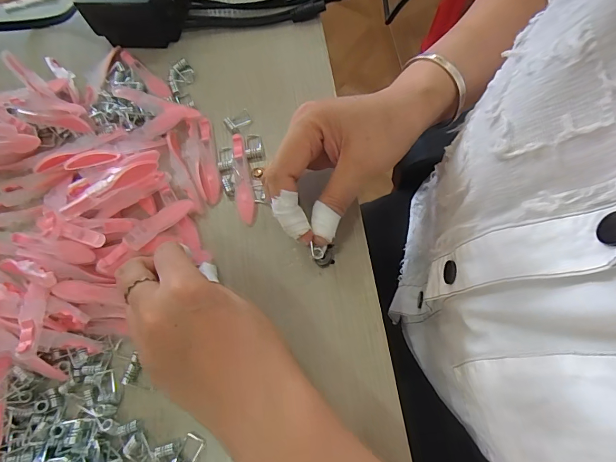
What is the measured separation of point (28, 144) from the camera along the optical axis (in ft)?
1.030

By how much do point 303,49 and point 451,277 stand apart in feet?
0.814

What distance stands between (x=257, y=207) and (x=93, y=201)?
12.2 cm

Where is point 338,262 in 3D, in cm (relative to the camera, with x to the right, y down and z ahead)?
(2.2, 2.3, 27.2)

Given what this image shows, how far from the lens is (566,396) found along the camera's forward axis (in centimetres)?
14.4

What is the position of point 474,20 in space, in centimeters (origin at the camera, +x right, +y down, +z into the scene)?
(12.4, -15.7, 27.5)

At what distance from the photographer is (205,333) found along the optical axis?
0.190 meters

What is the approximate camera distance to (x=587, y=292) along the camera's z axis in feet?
0.495

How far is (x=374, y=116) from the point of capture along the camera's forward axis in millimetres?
225

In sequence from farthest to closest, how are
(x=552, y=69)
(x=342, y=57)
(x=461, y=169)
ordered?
1. (x=342, y=57)
2. (x=461, y=169)
3. (x=552, y=69)

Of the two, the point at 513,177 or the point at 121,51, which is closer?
the point at 513,177

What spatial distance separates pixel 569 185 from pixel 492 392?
0.102 meters

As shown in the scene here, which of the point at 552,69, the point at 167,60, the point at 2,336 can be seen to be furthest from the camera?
the point at 167,60

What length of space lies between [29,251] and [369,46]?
1.256 m

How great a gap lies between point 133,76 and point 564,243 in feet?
1.189

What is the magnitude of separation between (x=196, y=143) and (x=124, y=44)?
0.508 ft

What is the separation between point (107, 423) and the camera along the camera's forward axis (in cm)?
24.0

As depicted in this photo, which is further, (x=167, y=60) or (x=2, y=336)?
(x=167, y=60)

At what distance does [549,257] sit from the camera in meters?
0.165

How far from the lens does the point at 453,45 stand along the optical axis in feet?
0.868

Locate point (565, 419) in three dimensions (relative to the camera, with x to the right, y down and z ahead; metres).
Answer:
(0.099, 0.072, 0.142)

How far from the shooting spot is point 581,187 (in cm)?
16.3

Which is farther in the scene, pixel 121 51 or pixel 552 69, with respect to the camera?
pixel 121 51
